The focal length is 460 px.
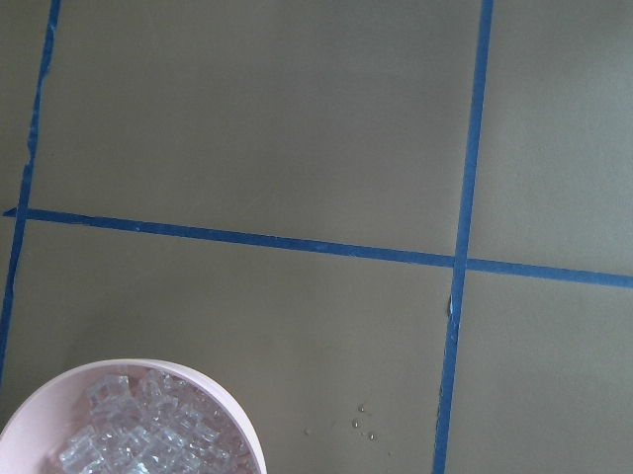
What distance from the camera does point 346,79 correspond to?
412 millimetres

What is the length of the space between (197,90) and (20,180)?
0.617 feet

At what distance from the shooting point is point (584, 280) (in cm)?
39.0

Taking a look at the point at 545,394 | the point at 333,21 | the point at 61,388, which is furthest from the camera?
the point at 333,21

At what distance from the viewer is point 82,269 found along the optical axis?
0.421 meters

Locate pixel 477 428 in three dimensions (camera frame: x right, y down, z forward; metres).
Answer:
(0.136, 0.164, 0.389)

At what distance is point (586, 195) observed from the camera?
393 mm

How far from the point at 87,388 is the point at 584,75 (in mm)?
494

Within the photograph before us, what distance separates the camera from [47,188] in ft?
1.402

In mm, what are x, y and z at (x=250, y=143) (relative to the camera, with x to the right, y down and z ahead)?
(-61, -84, 415)

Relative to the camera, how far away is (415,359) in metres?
0.395

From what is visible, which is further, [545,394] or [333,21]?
[333,21]

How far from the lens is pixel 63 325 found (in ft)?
1.375

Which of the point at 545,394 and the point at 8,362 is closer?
the point at 545,394

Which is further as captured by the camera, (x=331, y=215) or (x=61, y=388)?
(x=331, y=215)

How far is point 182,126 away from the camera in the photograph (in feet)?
1.381

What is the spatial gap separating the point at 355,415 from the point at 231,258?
6.90 inches

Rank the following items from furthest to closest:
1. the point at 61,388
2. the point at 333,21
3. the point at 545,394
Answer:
the point at 333,21
the point at 545,394
the point at 61,388

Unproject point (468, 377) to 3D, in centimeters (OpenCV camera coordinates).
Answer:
(12.9, 12.2, 39.2)

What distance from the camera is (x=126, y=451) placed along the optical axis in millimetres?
358

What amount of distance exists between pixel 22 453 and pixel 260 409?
7.17 inches

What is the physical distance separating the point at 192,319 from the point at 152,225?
93mm

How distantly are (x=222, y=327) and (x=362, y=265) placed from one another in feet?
0.450
